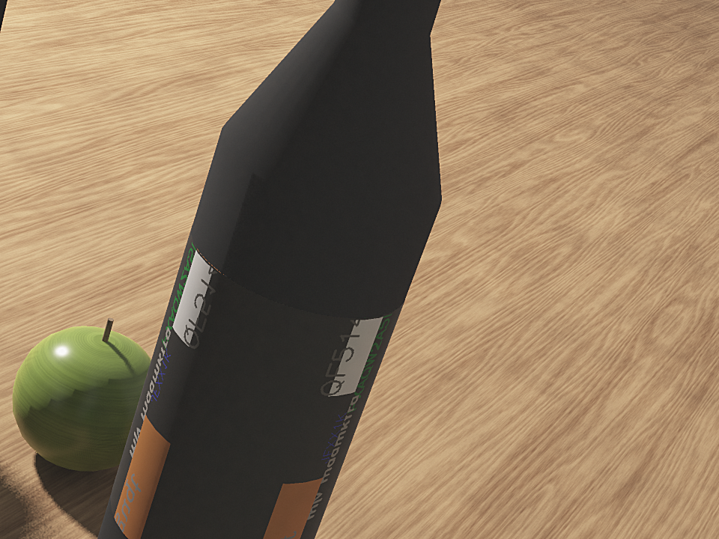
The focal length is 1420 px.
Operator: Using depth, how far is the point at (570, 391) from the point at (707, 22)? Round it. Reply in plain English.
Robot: The point at (570, 391) and the point at (707, 22) sit about 136 cm from each other.
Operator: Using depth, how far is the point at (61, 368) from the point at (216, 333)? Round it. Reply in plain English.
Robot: The point at (61, 368) and the point at (216, 333) sit about 13 cm from each other.
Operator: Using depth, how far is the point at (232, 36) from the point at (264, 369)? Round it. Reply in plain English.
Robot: The point at (232, 36) and the point at (264, 369) sit about 81 cm from each other.
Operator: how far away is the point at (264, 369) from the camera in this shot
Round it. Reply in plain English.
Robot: The distance between the camera and the point at (264, 369) comes out to 46 cm.
